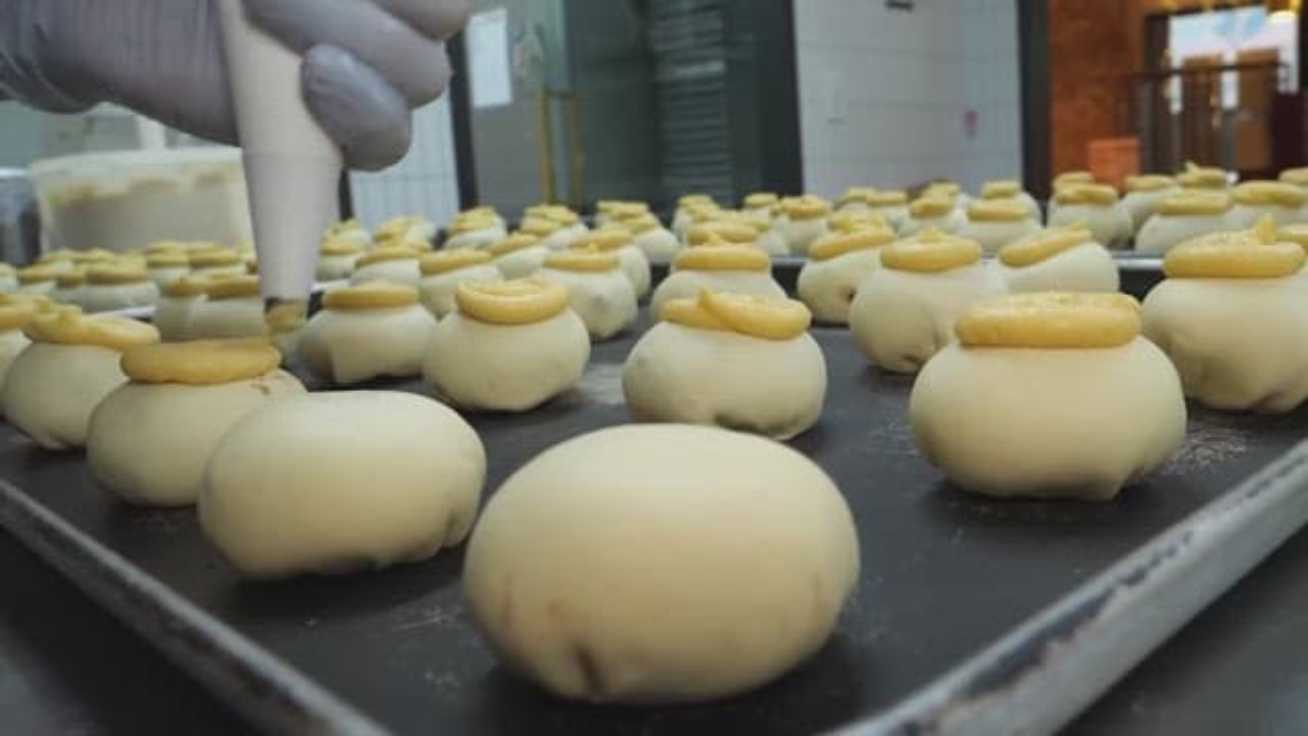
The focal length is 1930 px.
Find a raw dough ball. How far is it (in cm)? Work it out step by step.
Position in the image: (661, 565)
Edges: (464, 581), (857, 544)
Span in the image = sqrt((857 - 464)**2 + (581 - 544)**2) = 395 px
Physical span ~ 6.9 cm
Distance = focal length * physical span / span in the image = 1930 * 6.9 / 395 = 33.7 cm
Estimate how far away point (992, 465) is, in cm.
38.6
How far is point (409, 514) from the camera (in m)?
0.374
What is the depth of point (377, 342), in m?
0.488
